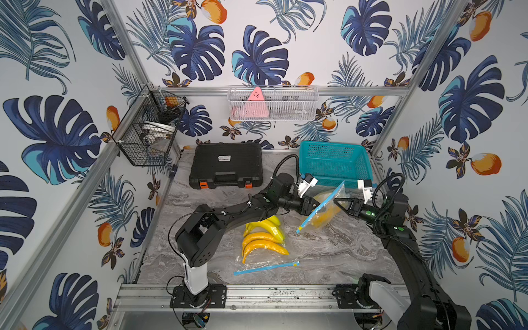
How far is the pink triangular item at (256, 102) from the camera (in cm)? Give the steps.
Actual span ≈ 12.8 cm
Edge pixels: (256, 87), (256, 117)
Apparent span = 117 − 87 = 30 px
Focal length ≈ 210 px
Depth = focal length × actual span ÷ apparent span = 210 × 12.8 ÷ 30 = 89.6 cm
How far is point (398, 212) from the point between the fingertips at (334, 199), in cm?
21.2
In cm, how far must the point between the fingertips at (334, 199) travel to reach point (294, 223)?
25.5
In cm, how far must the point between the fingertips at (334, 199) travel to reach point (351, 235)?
25.9
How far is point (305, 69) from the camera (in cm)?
88.5
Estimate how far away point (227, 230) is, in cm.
53.0
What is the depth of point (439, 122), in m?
0.794
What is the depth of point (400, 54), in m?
0.842
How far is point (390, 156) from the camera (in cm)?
112.1
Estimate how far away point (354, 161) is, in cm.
115.7
